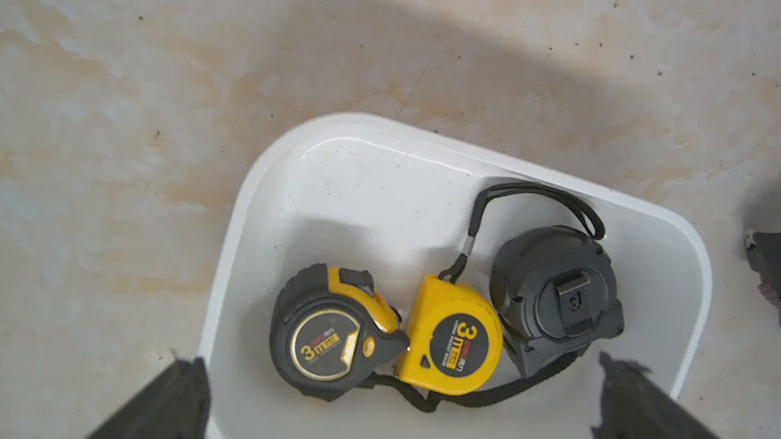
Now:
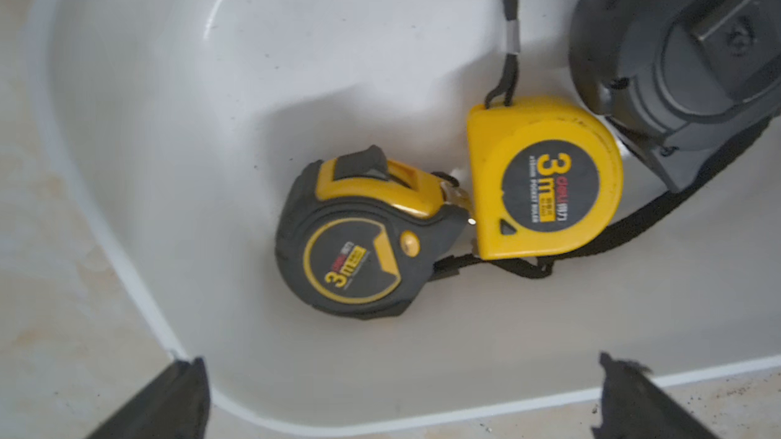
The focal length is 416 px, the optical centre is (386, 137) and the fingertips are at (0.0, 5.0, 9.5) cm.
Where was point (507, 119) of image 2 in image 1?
[451, 291]
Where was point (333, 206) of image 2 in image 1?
[336, 299]
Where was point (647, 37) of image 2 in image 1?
[537, 281]
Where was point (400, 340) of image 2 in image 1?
[323, 422]
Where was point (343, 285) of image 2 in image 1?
[310, 359]
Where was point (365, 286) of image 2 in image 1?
[323, 367]
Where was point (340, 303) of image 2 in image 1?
[299, 373]
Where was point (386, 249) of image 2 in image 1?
[352, 344]
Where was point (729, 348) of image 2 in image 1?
out of view
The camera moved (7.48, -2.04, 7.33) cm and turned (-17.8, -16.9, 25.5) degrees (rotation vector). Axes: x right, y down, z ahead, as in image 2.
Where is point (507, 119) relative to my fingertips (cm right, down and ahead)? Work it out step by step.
Same point in image 1: (451, 291)
Lens distortion: small
Without the rotation = (451, 291) rotated by (17.8, 16.9, -25.5) degrees = (614, 95)
Parallax in x = 614 - 507 = 107 px
Pixels from centre = 614 - 386 = 228 px
Depth = (focal length * move right - pixels from centre * move ahead) / parallax = (416 * 7.48 - 228 * 7.33) / 107 = (3111.68 - 1671.24) / 107 = 1440.44 / 107 = 13.5 cm
Right of the camera = (x - centre x) * depth / focal length = (507 - 386) * 13.5 / 416 = 3.9 cm
Down from the camera = (y - centre y) * depth / focal length = (119 - 137) * 13.5 / 416 = -0.6 cm
Offset = (right, down, depth) - fingertips = (3.9, -0.6, 13.5) - (0.0, 5.0, 9.5) = (3.9, -5.6, 4.0) cm
Is that point where the fingertips would close? no
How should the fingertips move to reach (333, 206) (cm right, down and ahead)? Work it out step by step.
Same point in image 1: (336, 299)
Lens distortion: small
Without the rotation = (336, 299) rotated by (17.8, 16.9, -25.5) degrees = (500, 147)
Parallax in x = 500 - 333 = 167 px
Pixels from centre = 500 - 386 = 114 px
Depth = (focal length * move right - pixels from centre * move ahead) / parallax = (416 * 7.48 - 114 * 7.33) / 167 = (3111.68 - 835.62) / 167 = 2276.06 / 167 = 13.6 cm
Right of the camera ~ -1.7 cm
Down from the camera ~ 2.1 cm
Offset = (right, down, depth) - fingertips = (-1.7, 2.1, 13.6) - (0.0, 5.0, 9.5) = (-1.7, -2.9, 4.1) cm
Is that point where the fingertips would close? no
